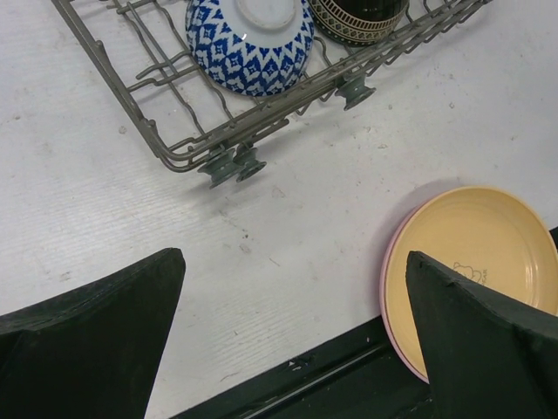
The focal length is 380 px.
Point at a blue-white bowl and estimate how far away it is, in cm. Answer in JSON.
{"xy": [250, 35], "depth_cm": 29.6}
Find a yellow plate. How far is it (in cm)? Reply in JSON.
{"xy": [476, 229], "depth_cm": 39.4}
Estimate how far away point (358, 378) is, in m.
0.359
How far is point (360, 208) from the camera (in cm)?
37.6
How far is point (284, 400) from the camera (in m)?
0.338
